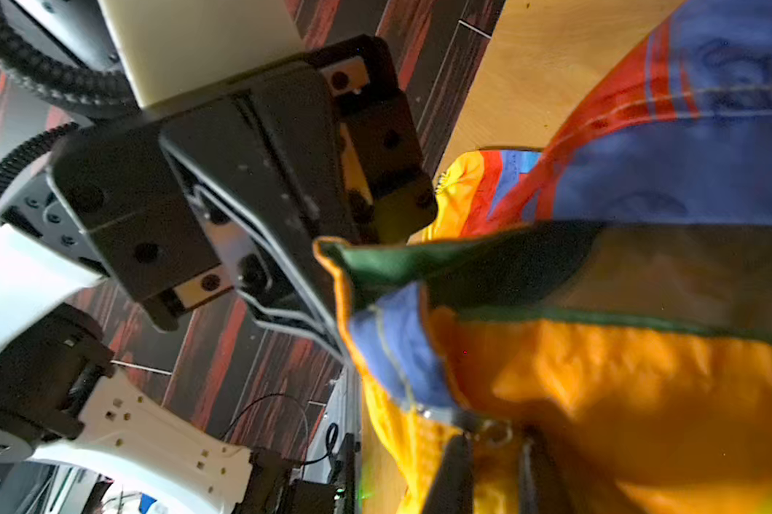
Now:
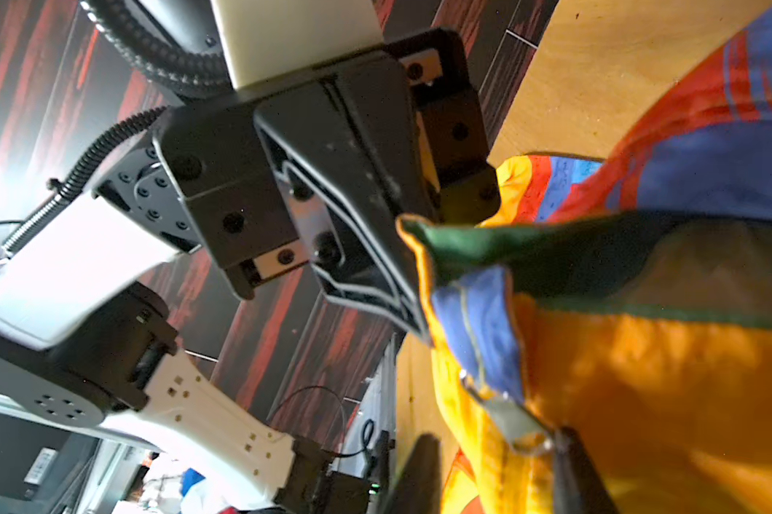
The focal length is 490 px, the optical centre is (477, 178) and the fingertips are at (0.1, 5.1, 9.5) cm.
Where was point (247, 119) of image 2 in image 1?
[152, 142]
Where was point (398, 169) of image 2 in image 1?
[316, 189]
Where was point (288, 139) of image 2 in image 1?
[197, 162]
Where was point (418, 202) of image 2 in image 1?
[338, 221]
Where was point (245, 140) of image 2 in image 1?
[151, 165]
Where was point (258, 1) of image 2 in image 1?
[157, 15]
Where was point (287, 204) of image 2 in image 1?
[204, 228]
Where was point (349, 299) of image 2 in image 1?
[278, 324]
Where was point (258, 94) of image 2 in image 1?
[165, 113]
